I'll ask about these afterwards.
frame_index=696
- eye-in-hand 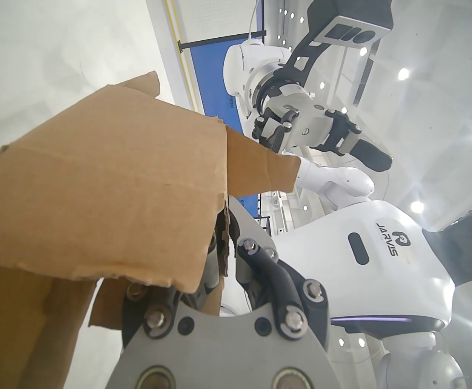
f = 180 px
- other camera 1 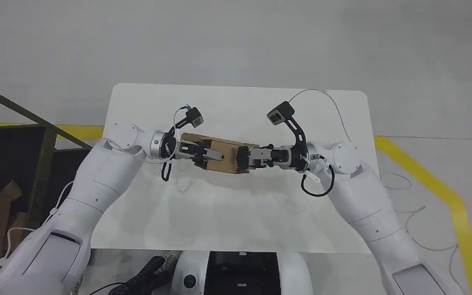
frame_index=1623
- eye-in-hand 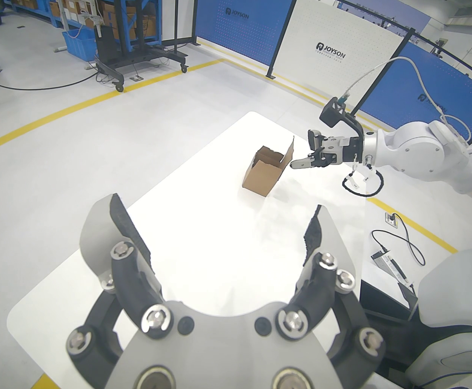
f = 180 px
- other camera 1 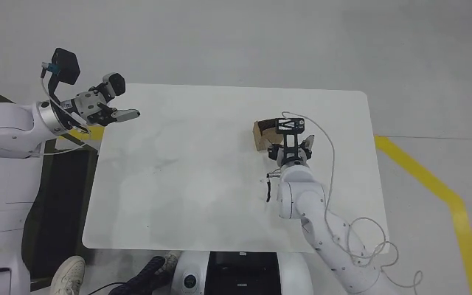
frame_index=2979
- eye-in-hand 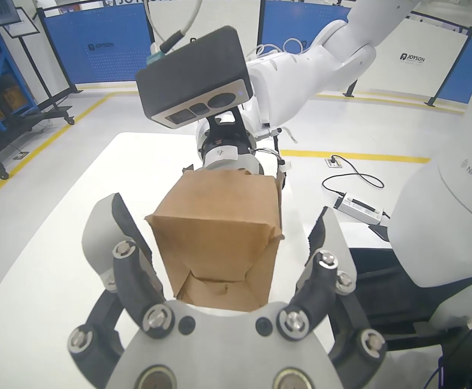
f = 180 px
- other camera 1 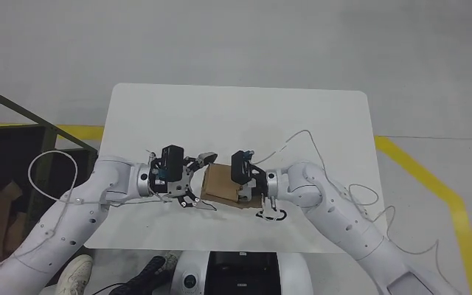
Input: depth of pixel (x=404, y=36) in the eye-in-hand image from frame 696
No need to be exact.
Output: 3155 millimetres
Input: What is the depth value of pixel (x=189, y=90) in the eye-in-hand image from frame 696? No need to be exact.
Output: 2757 millimetres
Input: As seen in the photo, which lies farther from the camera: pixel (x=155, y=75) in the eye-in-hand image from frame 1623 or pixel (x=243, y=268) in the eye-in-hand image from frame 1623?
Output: pixel (x=155, y=75) in the eye-in-hand image from frame 1623
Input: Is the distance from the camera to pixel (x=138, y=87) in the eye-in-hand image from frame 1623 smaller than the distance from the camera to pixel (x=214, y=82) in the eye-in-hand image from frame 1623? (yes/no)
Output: yes
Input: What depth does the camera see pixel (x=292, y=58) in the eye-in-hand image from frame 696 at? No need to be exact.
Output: 213 millimetres
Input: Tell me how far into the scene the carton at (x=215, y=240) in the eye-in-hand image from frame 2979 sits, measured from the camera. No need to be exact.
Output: 103 millimetres
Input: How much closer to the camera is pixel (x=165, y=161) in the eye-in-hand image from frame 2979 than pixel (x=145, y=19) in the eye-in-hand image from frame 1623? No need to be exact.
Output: 1632 millimetres
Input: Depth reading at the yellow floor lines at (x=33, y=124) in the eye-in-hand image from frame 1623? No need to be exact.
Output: 1208 millimetres
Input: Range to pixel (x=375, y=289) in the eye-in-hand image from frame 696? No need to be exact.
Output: 326 millimetres
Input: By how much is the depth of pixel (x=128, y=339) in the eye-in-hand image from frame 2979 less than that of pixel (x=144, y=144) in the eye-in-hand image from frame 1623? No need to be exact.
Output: 1141 millimetres
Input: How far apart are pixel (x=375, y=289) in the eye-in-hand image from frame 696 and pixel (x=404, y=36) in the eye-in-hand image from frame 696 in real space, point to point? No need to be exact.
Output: 5140 millimetres
